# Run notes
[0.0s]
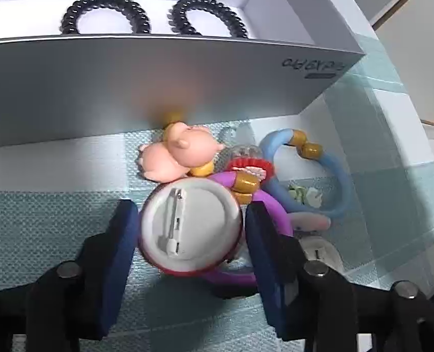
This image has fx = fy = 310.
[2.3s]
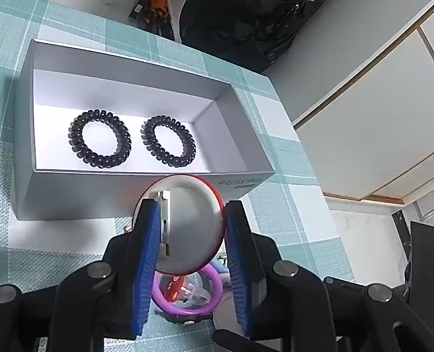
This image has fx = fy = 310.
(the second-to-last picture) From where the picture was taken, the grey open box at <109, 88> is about 10.0 centimetres away.
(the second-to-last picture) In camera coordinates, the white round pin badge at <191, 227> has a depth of 11.6 centimetres.
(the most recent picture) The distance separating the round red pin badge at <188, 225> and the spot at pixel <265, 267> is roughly 4.3 centimetres.
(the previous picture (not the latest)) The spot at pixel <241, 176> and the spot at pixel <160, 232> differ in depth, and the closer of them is the spot at pixel <160, 232>.
